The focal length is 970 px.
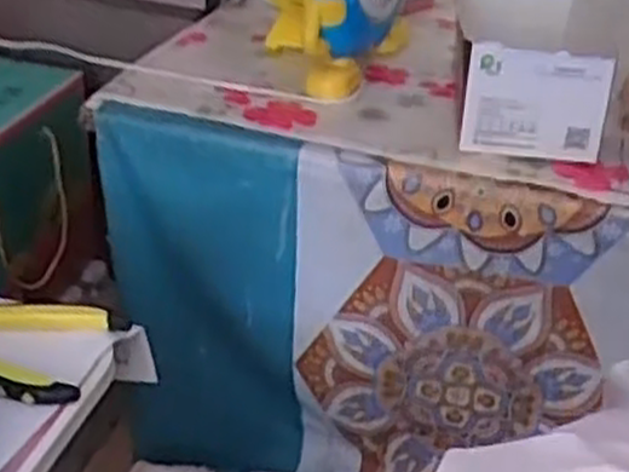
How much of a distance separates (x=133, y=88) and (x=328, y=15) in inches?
7.19

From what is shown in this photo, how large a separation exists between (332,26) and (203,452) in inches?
17.53

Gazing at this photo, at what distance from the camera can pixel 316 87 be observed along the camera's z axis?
891mm

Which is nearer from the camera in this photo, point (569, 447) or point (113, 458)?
point (569, 447)

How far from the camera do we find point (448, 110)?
923mm

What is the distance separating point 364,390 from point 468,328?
12.6cm

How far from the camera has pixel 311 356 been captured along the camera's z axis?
911 millimetres

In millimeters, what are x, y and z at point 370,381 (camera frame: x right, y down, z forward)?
(53, 137, 908)

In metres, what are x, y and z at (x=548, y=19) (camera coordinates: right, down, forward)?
(0.243, -0.224, 0.993)

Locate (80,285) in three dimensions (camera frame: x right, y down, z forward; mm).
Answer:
(-259, 55, 1115)

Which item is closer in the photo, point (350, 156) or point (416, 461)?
point (350, 156)

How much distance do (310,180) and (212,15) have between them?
32.7cm

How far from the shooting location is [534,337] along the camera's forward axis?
84.3cm

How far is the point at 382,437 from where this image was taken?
3.113 feet

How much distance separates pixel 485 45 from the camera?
2.547 ft

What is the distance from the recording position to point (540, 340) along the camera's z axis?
2.770 ft

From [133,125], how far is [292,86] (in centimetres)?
15.2

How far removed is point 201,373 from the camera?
3.129 feet

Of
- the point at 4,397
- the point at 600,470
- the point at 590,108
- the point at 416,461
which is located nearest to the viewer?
the point at 600,470

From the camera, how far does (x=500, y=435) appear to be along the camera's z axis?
889 millimetres

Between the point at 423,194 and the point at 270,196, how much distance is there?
12.8cm

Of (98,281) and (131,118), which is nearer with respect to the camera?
(131,118)

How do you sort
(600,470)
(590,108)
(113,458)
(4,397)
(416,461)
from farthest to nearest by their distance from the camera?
(113,458), (416,461), (590,108), (4,397), (600,470)
